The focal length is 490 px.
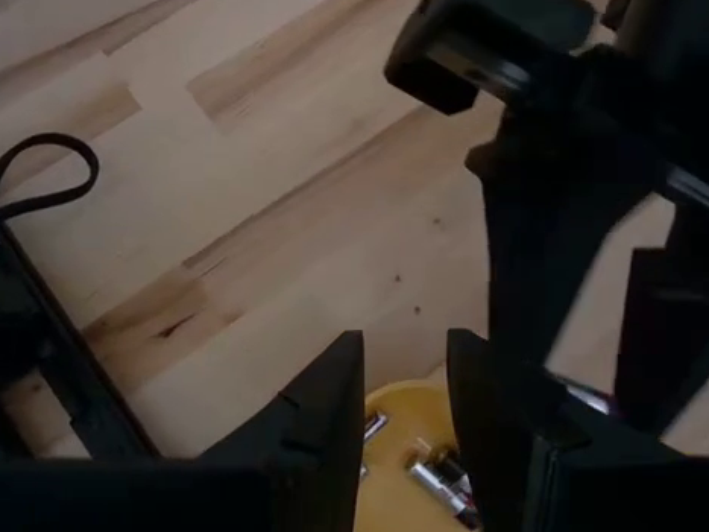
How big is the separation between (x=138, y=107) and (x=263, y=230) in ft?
0.350

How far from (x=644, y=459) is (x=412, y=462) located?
0.238 m

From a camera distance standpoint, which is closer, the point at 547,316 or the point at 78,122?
the point at 547,316

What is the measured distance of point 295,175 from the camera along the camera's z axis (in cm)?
29.9

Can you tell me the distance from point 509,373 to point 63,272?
0.278 metres

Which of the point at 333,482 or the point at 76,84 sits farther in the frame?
the point at 76,84

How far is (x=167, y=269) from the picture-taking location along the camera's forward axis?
0.286 metres

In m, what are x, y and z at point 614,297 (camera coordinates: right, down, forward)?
(0.163, 0.020, 0.308)

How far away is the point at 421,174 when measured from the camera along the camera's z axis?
1.006 ft

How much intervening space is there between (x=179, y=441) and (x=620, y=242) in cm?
29.4

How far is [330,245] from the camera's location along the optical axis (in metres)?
0.296

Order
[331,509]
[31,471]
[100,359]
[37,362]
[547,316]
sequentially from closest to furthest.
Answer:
1. [31,471]
2. [331,509]
3. [547,316]
4. [37,362]
5. [100,359]

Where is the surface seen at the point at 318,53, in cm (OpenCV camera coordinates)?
(-2.3, -13.4, 31.0)

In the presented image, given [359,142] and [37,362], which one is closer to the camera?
[37,362]

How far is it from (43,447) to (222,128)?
0.207 m

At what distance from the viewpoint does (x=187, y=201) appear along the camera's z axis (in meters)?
0.292

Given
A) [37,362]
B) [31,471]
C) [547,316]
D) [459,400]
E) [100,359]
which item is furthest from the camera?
[100,359]

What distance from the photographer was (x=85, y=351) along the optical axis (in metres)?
0.267

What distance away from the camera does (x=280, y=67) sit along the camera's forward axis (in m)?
0.307

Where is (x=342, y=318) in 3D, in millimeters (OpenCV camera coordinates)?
(-7, 31, 292)

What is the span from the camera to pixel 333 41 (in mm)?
312

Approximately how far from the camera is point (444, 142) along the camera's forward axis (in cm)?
31.1

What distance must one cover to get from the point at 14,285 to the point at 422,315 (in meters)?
0.218
